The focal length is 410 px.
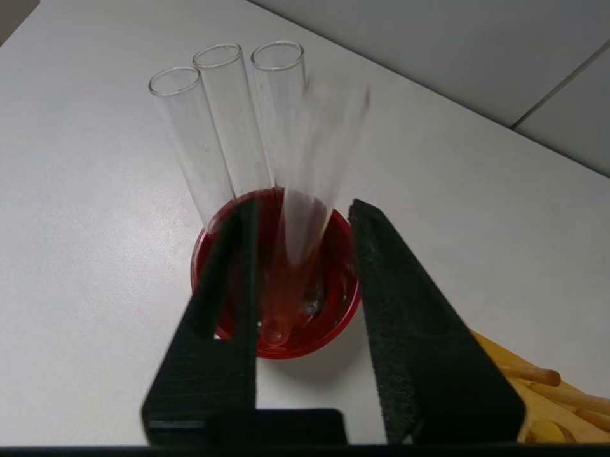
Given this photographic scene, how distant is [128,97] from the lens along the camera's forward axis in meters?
0.313

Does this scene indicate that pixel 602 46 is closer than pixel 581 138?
Yes

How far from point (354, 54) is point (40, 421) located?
13.85 inches

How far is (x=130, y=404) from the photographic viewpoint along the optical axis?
0.257m

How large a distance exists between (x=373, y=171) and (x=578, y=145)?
0.150 meters

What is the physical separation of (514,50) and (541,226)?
12.5cm

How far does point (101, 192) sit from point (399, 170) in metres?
0.223

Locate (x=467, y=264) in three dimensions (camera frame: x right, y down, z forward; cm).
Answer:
(11.4, 2.5, 29.9)

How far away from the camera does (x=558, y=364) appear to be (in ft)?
0.939

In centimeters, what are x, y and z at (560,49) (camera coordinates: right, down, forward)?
(15.2, -10.7, 25.6)

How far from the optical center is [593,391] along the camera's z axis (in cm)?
28.3

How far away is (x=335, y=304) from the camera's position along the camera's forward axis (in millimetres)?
204

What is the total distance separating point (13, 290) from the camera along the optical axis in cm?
26.9

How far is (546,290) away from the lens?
11.77 inches

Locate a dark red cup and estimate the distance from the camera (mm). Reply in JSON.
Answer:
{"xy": [342, 311], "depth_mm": 196}

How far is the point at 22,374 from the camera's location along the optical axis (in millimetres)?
256

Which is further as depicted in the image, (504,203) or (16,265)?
(504,203)

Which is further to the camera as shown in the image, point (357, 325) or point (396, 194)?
point (396, 194)
